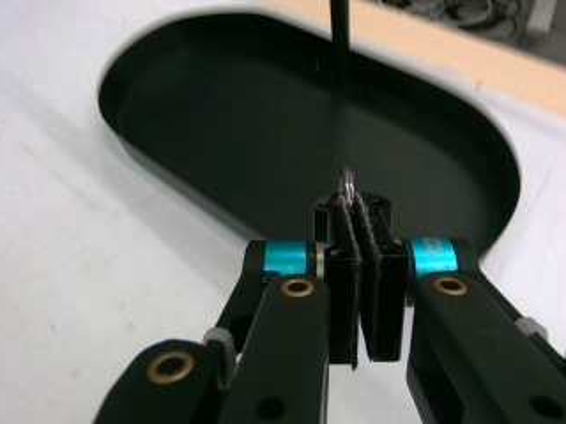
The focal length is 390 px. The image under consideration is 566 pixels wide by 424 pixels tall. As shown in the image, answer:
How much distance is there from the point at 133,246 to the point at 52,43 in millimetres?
253

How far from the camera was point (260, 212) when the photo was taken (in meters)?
0.244

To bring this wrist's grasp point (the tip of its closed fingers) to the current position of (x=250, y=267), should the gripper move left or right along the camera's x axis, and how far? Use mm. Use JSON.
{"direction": "left", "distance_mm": 24}

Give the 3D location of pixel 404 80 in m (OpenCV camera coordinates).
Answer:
(0.085, -0.092, 0.263)

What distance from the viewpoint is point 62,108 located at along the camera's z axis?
0.320 metres

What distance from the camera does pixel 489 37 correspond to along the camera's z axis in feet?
4.323

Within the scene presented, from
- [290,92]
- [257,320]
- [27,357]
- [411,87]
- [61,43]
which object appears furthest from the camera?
[61,43]

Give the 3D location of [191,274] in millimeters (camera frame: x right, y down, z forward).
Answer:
(-53, 37, 228)

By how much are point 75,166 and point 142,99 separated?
74 millimetres

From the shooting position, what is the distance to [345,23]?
0.243 meters

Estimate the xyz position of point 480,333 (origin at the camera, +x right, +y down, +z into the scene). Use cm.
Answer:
(3.0, 1.8, 5.6)

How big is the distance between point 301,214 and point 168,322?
0.098m

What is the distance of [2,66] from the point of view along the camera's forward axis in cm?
35.8

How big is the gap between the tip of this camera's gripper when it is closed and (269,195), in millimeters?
143

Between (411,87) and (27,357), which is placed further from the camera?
(411,87)

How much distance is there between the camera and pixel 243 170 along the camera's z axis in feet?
0.866

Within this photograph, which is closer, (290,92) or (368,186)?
(368,186)

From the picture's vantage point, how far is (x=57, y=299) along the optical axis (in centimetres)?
22.9

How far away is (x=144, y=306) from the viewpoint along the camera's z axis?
22.1cm

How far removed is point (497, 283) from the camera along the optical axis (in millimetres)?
203

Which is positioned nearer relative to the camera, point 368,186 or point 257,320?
point 257,320

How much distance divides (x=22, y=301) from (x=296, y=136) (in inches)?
7.74

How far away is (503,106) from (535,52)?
134.4 cm

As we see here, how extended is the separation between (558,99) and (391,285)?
31.3 cm

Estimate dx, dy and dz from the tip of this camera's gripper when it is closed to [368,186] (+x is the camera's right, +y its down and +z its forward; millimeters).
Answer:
(39, -23, 134)

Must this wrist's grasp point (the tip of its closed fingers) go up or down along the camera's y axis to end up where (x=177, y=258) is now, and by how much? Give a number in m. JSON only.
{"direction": "down", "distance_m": 0.022}

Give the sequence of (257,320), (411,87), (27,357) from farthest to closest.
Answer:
(411,87), (27,357), (257,320)
